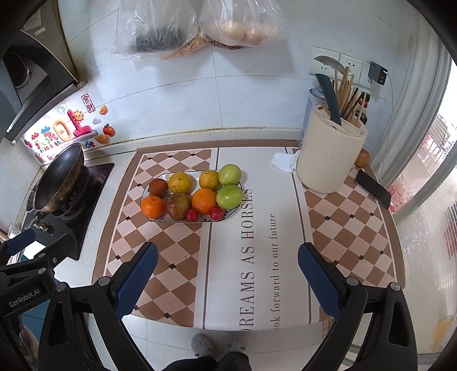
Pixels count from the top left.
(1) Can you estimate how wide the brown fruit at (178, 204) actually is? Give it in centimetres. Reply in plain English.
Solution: Around 6.2 cm, I'd say.
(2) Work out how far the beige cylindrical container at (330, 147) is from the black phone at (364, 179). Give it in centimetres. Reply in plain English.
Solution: About 25.6 cm, straight-line.
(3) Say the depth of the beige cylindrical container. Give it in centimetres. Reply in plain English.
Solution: 32.7 cm, roughly.
